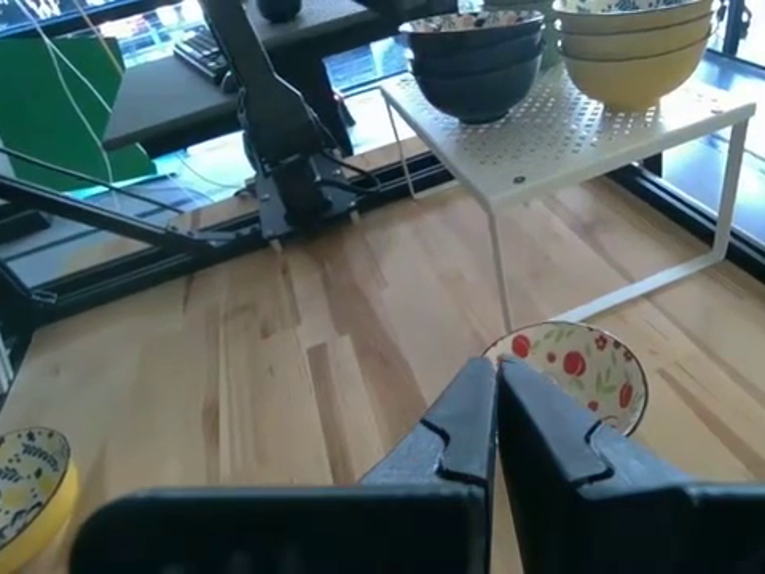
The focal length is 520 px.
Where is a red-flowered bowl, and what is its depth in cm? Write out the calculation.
Pixel: (569, 349)
Opposite edges: (518, 330), (647, 400)
Size in pixels = √((647 - 518)² + (400 - 330)²) = 147 px
Physical size ≈ 10.7 cm
Distance from the camera = focal length × physical size / size in pixels = 520 × 10.7 / 147 = 37.9 cm
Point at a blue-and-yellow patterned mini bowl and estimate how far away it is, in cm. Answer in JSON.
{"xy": [5, 491], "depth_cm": 41.9}
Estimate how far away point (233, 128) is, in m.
1.014
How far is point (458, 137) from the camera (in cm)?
45.4
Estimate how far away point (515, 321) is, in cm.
49.1
